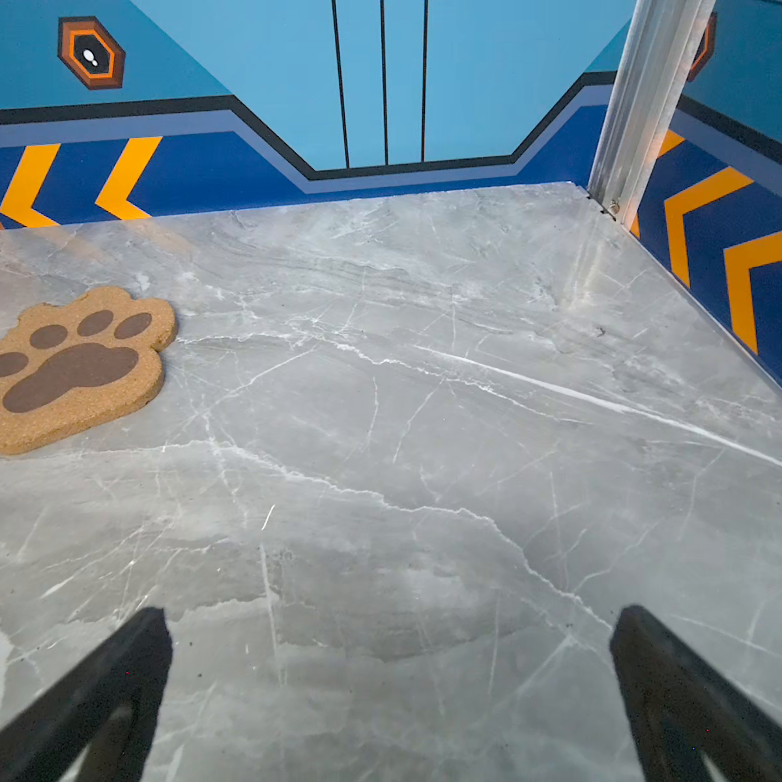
Which way is the tan paw-shaped coaster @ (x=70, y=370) from the gripper, left or right? -> left
Range to the tan paw-shaped coaster in millimetres? Just the number. -> 254
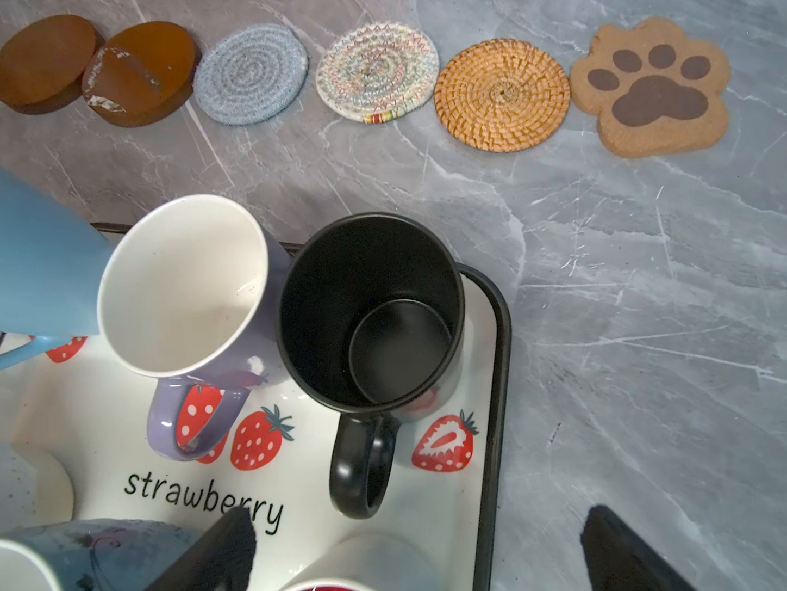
Which way is the black mug @ (x=372, y=300) from the gripper, left or right? -> left
Range to the paw-shaped coaster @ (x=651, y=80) in millimetres? Just the number. -> 283
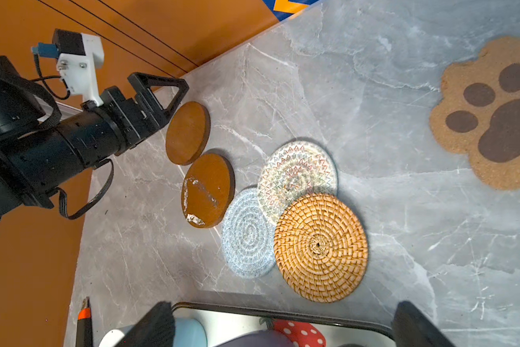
Which way is the tan paw-shaped coaster @ (x=517, y=114) from the gripper, left or right? -> right
Range to the tan paw-shaped coaster @ (x=517, y=114) in millimetres? Just the number. -> 220
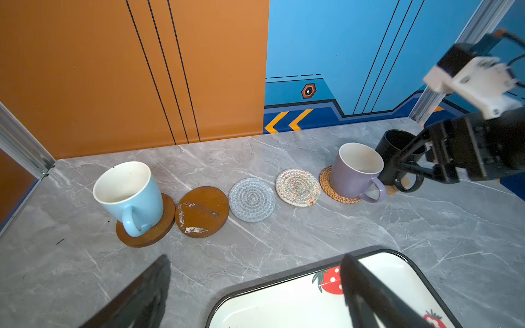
Which way is the bare brown disc @ (x=203, y=208) from the gripper, left or right? -> left
Range to the bare brown disc @ (x=203, y=208) in millimetres? Just the number. -> 384
